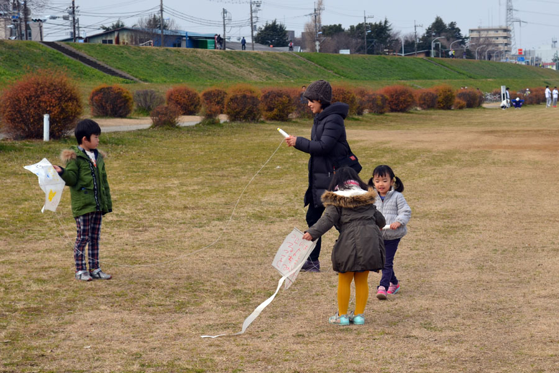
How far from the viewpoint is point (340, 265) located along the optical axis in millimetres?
4598

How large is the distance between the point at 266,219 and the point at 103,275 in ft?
11.3

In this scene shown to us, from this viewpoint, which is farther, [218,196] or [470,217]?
[218,196]

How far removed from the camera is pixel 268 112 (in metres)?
28.9

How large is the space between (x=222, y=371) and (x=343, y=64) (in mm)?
74959

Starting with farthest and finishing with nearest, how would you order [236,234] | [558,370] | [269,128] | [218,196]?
[269,128]
[218,196]
[236,234]
[558,370]

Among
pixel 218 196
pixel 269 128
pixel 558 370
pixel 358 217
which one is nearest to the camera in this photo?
pixel 558 370

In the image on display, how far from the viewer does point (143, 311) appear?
16.7 ft

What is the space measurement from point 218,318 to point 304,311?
2.27 feet

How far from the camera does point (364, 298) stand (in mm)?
4742

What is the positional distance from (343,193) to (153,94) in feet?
94.5

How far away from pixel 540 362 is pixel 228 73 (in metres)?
57.8

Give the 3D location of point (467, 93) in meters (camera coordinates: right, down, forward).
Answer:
(14.39, -7.11, 49.41)

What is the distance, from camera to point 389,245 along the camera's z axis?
17.8ft

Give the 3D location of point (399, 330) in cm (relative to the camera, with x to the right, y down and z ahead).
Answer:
(86, 103, 462)

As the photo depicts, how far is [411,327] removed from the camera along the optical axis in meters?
4.69

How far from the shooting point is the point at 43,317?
489 centimetres

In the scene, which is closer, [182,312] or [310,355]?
[310,355]

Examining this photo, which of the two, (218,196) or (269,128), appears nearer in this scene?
(218,196)

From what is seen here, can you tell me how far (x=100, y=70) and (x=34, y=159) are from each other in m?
36.7

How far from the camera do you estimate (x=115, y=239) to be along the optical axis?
7.72 m

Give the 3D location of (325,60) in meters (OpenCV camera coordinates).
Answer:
(5.42, -14.93, 76.56)

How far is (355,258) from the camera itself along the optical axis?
455 centimetres
